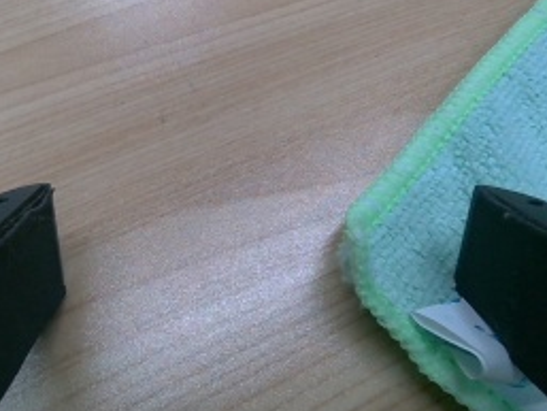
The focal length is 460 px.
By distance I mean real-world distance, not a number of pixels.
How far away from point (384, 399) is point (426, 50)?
0.308 feet

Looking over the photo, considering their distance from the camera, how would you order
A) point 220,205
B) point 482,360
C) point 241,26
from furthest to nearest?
1. point 241,26
2. point 220,205
3. point 482,360

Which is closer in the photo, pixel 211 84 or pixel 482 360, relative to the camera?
pixel 482 360

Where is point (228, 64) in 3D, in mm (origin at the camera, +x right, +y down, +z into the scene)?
(-12, -38, 124)

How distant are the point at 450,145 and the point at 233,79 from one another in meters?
0.06

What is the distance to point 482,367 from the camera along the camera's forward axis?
83 millimetres

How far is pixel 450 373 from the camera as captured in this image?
0.09 meters

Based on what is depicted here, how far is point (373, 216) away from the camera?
97mm

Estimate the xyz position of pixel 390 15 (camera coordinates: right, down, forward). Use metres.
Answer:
(0.033, -0.055, 0.138)

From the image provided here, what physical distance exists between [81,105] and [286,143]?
2.08 inches

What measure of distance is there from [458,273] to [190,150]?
6.5cm

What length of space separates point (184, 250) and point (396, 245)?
4.5cm

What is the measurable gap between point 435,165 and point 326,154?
2.5cm

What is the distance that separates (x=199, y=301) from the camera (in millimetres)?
95

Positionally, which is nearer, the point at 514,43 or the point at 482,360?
the point at 482,360

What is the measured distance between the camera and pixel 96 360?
88mm

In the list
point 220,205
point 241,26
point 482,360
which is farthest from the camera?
point 241,26

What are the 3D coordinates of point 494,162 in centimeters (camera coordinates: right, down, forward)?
(4.9, -0.9, 10.8)

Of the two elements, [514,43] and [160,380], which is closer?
[160,380]

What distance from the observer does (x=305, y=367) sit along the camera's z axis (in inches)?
3.63

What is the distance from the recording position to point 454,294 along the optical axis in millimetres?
94

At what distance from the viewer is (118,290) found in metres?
0.09

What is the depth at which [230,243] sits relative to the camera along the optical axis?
0.334 feet
